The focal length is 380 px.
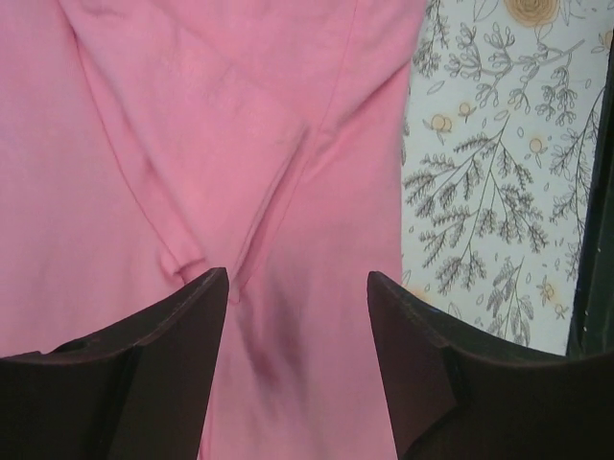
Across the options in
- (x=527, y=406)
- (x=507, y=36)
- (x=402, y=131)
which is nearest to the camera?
(x=527, y=406)

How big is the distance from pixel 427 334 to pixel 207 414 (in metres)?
0.162

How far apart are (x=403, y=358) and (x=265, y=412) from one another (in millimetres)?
139

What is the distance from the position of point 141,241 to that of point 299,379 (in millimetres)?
117

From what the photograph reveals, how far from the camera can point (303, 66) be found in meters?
0.199

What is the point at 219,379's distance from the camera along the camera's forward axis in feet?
0.676

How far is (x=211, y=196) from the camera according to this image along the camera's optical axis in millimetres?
197

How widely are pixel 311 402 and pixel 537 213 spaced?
7.37 inches

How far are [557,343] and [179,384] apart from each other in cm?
25.4

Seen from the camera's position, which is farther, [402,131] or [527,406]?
[402,131]

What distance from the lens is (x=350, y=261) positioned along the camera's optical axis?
0.220m

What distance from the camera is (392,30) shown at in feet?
0.651

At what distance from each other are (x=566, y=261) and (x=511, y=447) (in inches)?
9.49

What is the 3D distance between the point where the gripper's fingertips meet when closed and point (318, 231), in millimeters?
72

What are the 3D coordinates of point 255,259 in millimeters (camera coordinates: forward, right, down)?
(212, -25, 14)

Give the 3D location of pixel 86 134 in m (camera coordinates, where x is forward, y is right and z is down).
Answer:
(0.199, -0.114, -0.053)

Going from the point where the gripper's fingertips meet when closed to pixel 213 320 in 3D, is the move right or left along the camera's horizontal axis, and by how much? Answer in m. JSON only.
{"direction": "left", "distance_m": 0.028}

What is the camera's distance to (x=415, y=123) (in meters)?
0.229

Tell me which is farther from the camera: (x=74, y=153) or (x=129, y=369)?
(x=74, y=153)

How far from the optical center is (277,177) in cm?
19.6

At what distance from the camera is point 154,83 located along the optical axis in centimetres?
18.7

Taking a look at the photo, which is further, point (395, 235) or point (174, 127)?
point (395, 235)

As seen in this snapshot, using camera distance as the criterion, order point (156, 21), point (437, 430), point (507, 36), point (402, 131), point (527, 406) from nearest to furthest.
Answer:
point (527, 406)
point (437, 430)
point (156, 21)
point (402, 131)
point (507, 36)

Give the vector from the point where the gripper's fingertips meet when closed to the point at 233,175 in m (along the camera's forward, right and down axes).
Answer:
(0.046, -0.033, -0.048)

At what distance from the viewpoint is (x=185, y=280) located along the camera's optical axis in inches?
8.01

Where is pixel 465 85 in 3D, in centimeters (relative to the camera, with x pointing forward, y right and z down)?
(23.5, 10.5, -9.3)

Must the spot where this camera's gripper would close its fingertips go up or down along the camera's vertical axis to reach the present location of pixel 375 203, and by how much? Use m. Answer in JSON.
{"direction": "up", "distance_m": 0.036}
